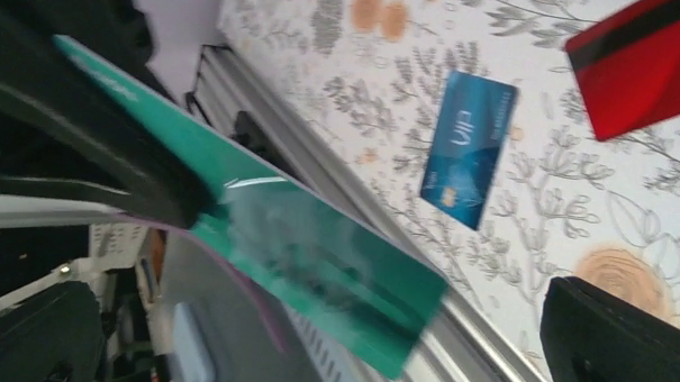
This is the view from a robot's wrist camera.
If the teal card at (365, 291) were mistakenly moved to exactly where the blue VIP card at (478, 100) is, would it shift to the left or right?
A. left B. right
B.
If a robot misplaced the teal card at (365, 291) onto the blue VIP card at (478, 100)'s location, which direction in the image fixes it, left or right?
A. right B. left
B.
